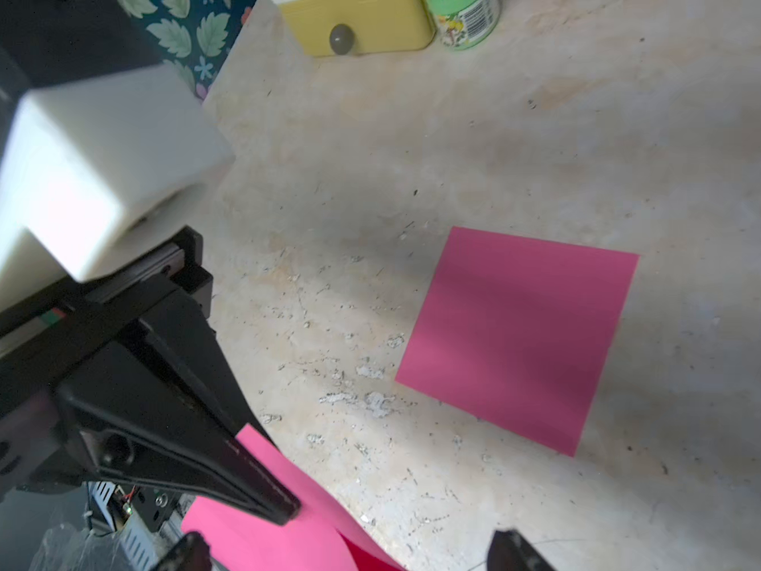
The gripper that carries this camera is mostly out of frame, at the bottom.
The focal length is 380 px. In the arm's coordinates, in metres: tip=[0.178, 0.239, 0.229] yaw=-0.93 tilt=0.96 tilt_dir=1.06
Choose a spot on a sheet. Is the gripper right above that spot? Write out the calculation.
Sheet: pixel (308, 570)
Where the gripper would land: (497, 518)
Offset right in the picture: about -0.027 m
Offset up in the picture: about -0.010 m
Picture right, in the arm's axes = (cos(yaw), sin(yaw)) = (cos(-0.93), sin(-0.93)) = (0.598, -0.802)
Picture up, in the arm's axes = (-sin(yaw), cos(yaw)) = (0.802, 0.598)
Move = offset right * picture right + offset up * picture up = -0.027 * (0.598, -0.802) + (-0.010) * (0.802, 0.598) = (-0.024, 0.016) m
New position = tip + move = (0.178, 0.239) + (-0.024, 0.016) = (0.154, 0.255) m
Distance to move = sqrt((-0.024)^2 + 0.016^2) = 0.029 m
Lined up (within 0.02 m)? 0.029 >= 0.02, so no
